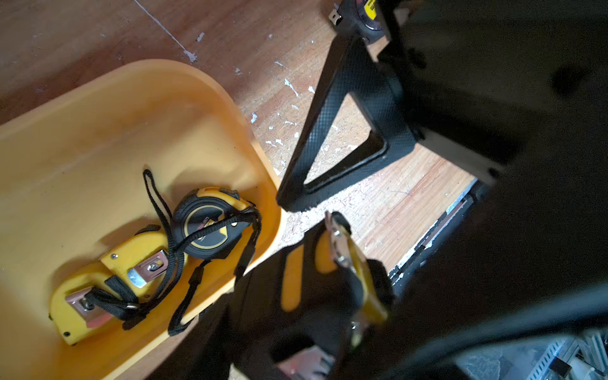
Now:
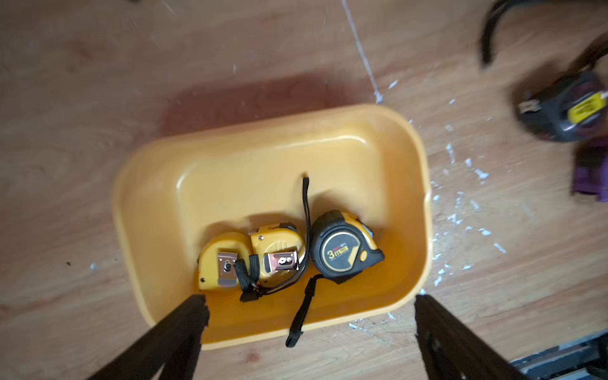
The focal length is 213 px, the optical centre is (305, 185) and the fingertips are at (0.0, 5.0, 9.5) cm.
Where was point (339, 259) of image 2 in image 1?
[210, 235]
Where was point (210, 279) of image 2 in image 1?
[76, 327]
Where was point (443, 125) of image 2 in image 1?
[272, 62]
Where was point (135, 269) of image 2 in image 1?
out of view
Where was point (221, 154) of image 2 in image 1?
[22, 187]
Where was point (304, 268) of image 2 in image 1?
[181, 261]
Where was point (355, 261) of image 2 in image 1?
[228, 229]
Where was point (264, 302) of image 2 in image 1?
[151, 316]
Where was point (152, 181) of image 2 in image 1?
out of view
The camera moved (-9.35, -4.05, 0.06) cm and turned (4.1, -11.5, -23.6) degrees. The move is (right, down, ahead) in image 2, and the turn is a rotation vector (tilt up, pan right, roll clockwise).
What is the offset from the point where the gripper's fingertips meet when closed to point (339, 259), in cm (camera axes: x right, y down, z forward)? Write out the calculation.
Same point in image 1: (210, 235)
Lens distortion: small
Corrected for the turn = (210, 235) rotated by (-4.1, 11.5, 23.6) degrees = (242, 215)
Parallax in x = 242 - 339 = -97 px
Pixels from centre = 242 - 305 = -63 px
Depth = (focal length * move right - pixels from centre * move ahead) / parallax = (213 * (-9.35) - (-63) * 0.06) / (-97) = (-1991.55 - (-3.78)) / (-97) = -1987.77 / (-97) = 20.5 cm
Right of the camera: about 3.3 cm
Down from the camera: about 6.7 cm
From the fingertips = (right, down, depth) - fingertips = (3.3, 6.7, 20.5) - (0.0, 5.0, 9.5) = (3.3, 1.7, 11.0) cm
Between the fingers? no
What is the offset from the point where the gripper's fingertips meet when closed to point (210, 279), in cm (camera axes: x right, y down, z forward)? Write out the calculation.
Same point in image 1: (76, 327)
Lens distortion: small
Corrected for the turn = (76, 327) rotated by (-4.1, 11.5, 23.6) degrees = (115, 239)
Parallax in x = 115 - 210 = -95 px
Pixels from centre = 115 - 305 = -190 px
Depth = (focal length * move right - pixels from centre * move ahead) / parallax = (213 * (-9.35) - (-190) * 0.06) / (-95) = (-1991.55 - (-11.4)) / (-95) = -1980.15 / (-95) = 20.8 cm
Right of the camera: about -9.3 cm
Down from the camera: about 8.6 cm
From the fingertips = (right, down, depth) - fingertips = (-9.3, 8.6, 20.8) - (0.0, 5.0, 9.5) = (-9.3, 3.6, 11.3) cm
Between the fingers? no
